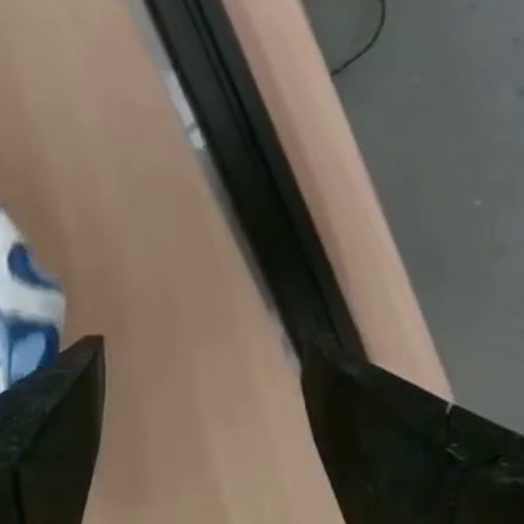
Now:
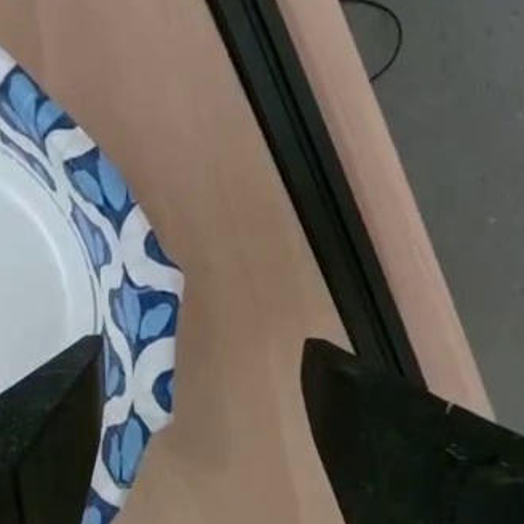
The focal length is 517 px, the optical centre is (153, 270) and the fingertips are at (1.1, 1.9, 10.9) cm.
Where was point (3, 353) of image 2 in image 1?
out of view
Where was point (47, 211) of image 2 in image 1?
out of view
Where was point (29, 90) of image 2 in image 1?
out of view
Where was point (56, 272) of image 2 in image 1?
out of view
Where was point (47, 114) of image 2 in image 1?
out of view
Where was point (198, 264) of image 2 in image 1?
[107, 271]
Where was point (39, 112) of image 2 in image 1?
out of view
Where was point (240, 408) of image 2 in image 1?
[164, 433]
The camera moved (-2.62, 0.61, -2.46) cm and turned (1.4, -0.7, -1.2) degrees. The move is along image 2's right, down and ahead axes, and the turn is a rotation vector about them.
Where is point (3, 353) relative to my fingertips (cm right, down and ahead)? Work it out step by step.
In image 1: out of view, so can't triangulate
Depth ≈ 17.3 cm
Right of the camera = (x - centre x) · depth / focal length = (3 - 153) · 17.3 / 517 = -5.0 cm
Down from the camera = (y - centre y) · depth / focal length = (353 - 270) · 17.3 / 517 = 2.8 cm
Offset = (right, down, depth) - fingertips = (-5.0, 2.8, 17.3) - (1.1, 1.9, 10.9) = (-6.1, 0.9, 6.4) cm
Between the fingers? no
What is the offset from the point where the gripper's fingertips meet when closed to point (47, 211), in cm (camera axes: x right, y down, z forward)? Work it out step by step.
In image 1: out of view, so can't triangulate
Depth ≈ 16.5 cm
Right of the camera = (x - centre x) · depth / focal length = (47 - 153) · 16.5 / 517 = -3.4 cm
Down from the camera = (y - centre y) · depth / focal length = (211 - 270) · 16.5 / 517 = -1.9 cm
Offset = (right, down, depth) - fingertips = (-3.4, -1.9, 16.5) - (1.1, 1.9, 10.9) = (-4.5, -3.8, 5.6) cm
Between the fingers? no
